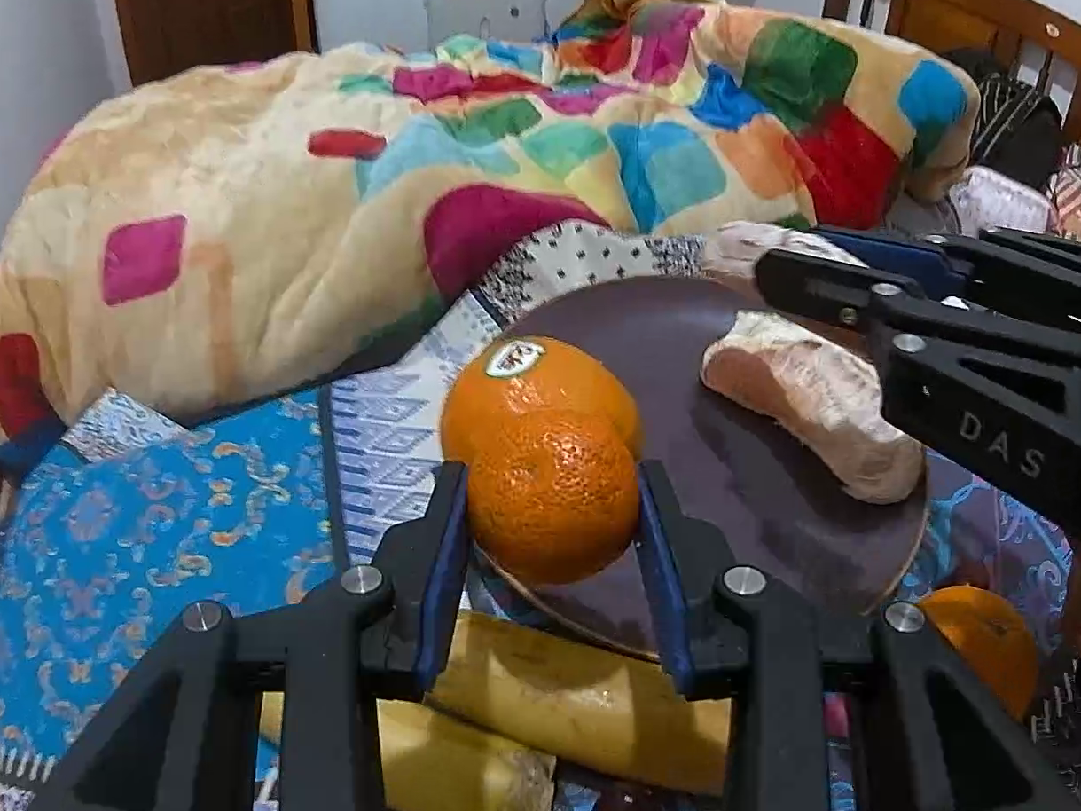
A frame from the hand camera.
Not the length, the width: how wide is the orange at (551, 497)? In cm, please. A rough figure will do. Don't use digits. three centimetres
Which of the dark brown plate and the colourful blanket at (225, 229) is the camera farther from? the colourful blanket
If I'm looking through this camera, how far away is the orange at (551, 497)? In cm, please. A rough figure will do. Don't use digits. ten centimetres
